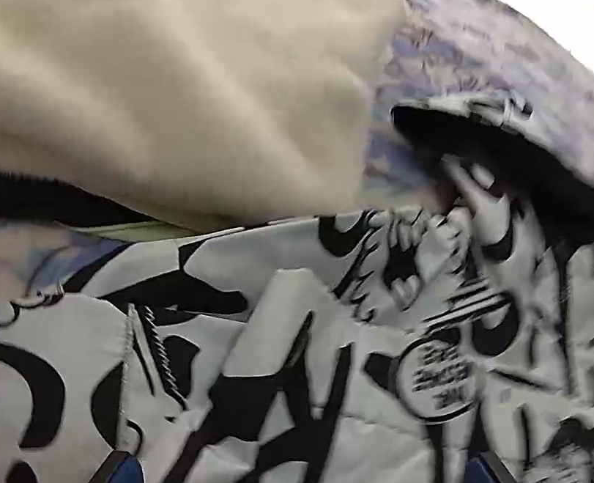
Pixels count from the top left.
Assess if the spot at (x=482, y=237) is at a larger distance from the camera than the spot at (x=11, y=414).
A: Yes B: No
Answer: A: Yes
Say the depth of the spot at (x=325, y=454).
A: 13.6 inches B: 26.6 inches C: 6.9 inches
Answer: C: 6.9 inches
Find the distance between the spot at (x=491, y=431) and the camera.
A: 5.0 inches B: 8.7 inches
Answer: B: 8.7 inches
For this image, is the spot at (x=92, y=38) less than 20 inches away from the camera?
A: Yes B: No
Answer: A: Yes
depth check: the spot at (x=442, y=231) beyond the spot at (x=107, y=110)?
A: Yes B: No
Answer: A: Yes
